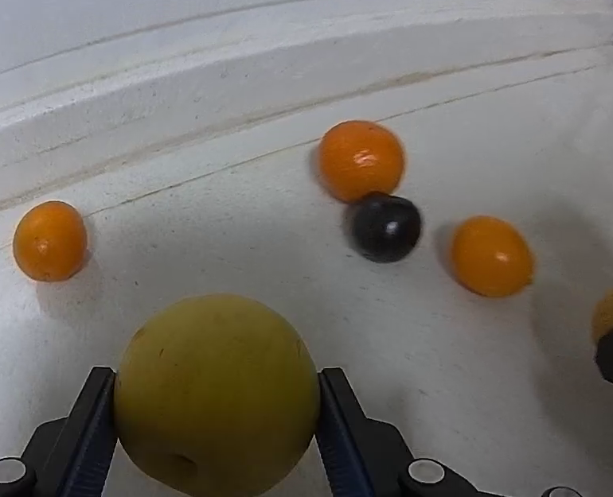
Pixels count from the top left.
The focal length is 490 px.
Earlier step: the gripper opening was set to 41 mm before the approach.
Query: which one is more distant the dark plum located at (383,227) or the large yellow-green fruit located at (218,399)
Result: The dark plum
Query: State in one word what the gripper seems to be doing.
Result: Grasping
Query: Pixel (597,146) is it farther from camera than pixel (397,439)?
Result: Yes
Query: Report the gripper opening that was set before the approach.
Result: 41 mm
Query: camera to pixel (228,487) distance pls
Result: 3.9 inches
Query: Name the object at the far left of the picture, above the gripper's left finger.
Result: A small orange fruit
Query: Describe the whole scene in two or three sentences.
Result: A black two-fingered gripper has its fingers on either side of a large yellow-green fruit at the bottom of the view. Several small orange fruits and a dark round one lie on a pale surface beyond it. A raised pale ledge with brownish seam lines runs along the back.
